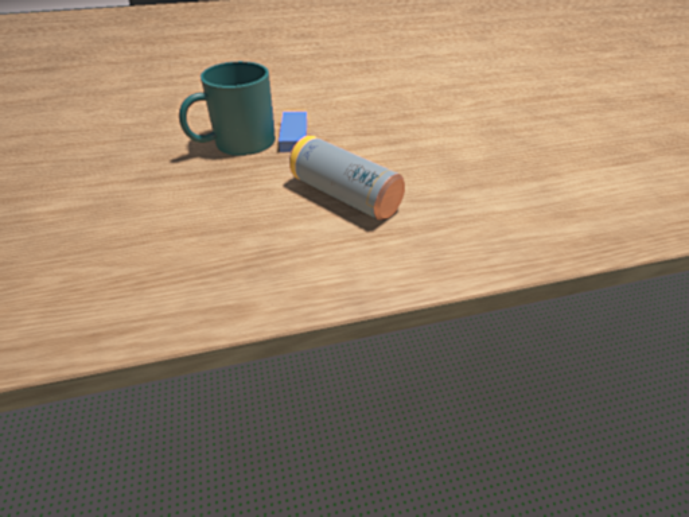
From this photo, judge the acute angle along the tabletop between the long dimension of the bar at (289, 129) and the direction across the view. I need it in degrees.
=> 88 deg
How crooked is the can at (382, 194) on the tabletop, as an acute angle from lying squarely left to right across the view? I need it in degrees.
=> 40 deg
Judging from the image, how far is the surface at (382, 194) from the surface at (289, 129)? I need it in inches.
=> 8.5 inches
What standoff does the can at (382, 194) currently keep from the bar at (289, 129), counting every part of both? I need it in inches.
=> 1.6 inches
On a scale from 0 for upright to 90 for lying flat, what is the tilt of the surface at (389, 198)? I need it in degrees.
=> 1 deg
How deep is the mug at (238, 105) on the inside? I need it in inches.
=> 3.3 inches
